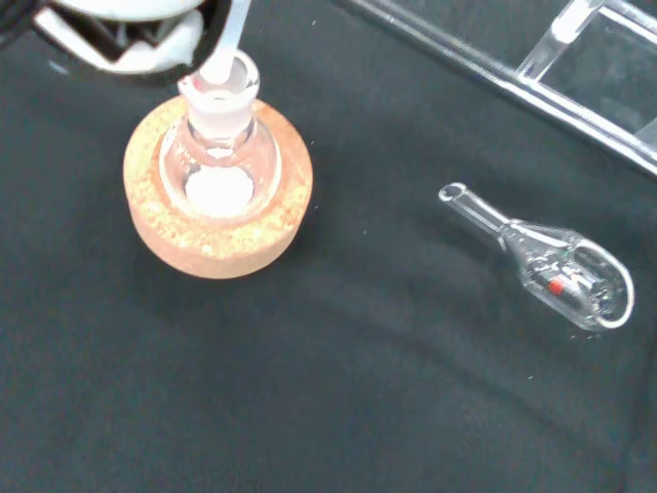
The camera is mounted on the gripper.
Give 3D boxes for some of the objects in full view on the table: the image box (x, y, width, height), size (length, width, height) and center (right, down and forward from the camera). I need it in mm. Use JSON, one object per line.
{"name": "clear glass pear-shaped flask", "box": [159, 50, 122, 177], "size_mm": [49, 35, 89], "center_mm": [-43, -33, 248]}
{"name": "clear glass pear-shaped flask", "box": [438, 183, 196, 148], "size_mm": [106, 32, 23], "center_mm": [101, 4, 305]}

